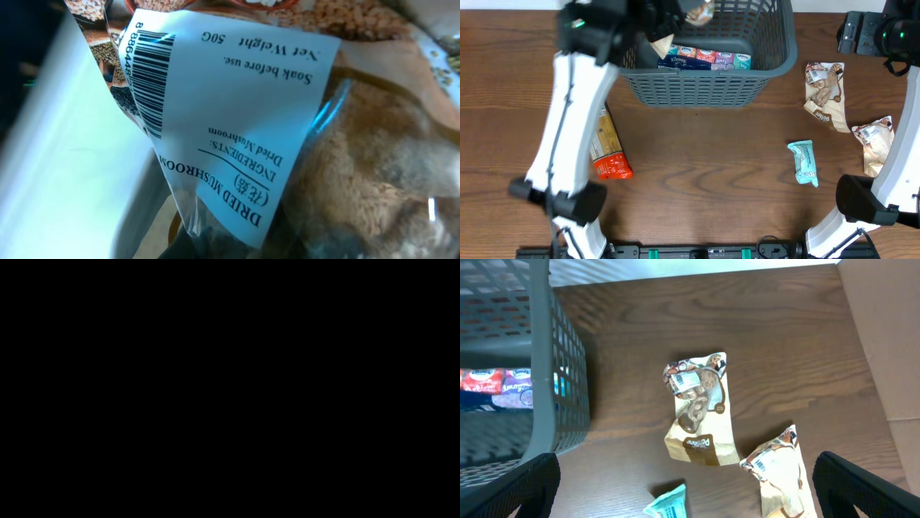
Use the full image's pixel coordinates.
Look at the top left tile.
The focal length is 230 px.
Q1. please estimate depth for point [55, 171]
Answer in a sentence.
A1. The depth is 13.4 inches.

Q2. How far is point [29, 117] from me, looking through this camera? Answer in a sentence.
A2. It's 13.7 inches away.

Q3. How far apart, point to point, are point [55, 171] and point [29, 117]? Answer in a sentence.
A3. They're about 3.7 inches apart.

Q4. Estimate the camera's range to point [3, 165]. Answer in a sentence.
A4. The camera is 13.6 inches from point [3, 165].

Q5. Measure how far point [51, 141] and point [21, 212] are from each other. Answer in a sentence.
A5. The distance is about 4.4 inches.

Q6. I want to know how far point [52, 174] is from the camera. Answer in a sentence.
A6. I'd estimate 13.4 inches.

